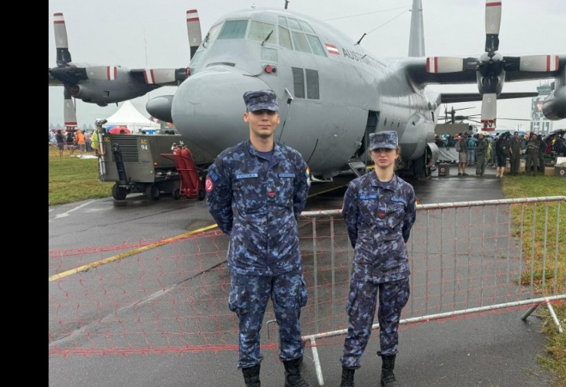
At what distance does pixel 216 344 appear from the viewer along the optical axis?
3.96 metres

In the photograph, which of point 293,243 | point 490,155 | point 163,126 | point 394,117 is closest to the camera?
point 293,243

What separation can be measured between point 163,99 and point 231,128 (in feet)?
29.1

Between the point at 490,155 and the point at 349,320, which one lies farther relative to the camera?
the point at 490,155

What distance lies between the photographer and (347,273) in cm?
576

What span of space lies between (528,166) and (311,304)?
57.2 ft

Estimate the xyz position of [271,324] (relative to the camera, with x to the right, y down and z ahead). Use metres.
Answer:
(-0.12, 1.28, 4.31)

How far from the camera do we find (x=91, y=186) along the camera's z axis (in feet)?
53.5

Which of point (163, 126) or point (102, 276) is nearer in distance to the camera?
point (102, 276)

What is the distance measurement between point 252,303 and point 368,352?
51.3 inches

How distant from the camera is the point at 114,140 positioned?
12.4 m

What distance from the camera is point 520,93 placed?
85.3ft

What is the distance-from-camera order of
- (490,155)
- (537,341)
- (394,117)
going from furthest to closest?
(490,155) > (394,117) > (537,341)

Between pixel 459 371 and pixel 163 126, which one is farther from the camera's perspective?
pixel 163 126

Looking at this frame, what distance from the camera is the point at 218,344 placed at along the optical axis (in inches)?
156

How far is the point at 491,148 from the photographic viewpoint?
24.8m

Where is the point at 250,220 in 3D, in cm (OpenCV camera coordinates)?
(-22, 19, 307)

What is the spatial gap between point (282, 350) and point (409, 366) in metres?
1.07

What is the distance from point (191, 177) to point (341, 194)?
4.52 m

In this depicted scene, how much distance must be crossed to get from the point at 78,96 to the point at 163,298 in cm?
1367

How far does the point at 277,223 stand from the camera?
3083 millimetres

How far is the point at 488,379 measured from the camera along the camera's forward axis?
3201 millimetres

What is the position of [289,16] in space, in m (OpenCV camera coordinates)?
(0.14, -3.75, 9.29)
